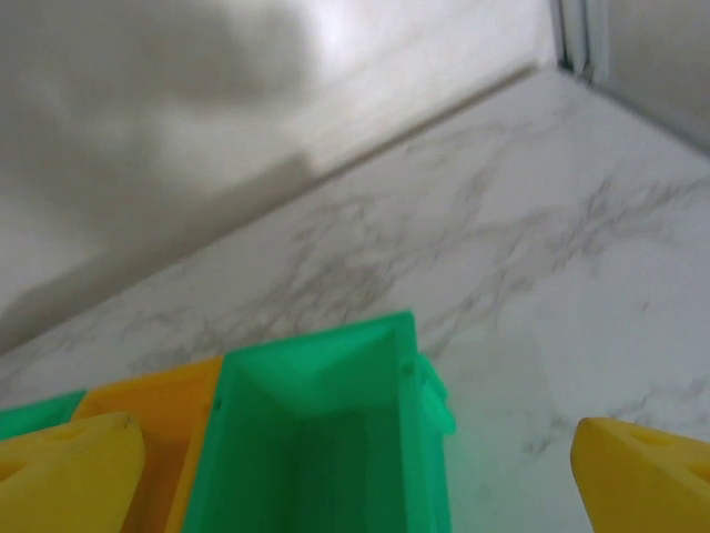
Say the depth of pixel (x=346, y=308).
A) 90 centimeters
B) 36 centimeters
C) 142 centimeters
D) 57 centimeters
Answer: B)
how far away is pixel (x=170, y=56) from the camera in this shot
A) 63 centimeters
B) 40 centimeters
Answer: B)
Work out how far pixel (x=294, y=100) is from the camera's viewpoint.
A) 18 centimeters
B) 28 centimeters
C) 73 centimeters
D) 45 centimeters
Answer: D)
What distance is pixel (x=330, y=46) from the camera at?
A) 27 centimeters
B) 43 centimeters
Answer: B)
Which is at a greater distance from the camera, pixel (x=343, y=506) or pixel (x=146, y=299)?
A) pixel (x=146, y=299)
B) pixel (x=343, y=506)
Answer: A)
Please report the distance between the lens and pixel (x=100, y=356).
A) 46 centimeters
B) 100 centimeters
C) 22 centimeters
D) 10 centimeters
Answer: A)
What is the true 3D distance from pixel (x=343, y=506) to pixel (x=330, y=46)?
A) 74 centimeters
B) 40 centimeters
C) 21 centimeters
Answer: B)
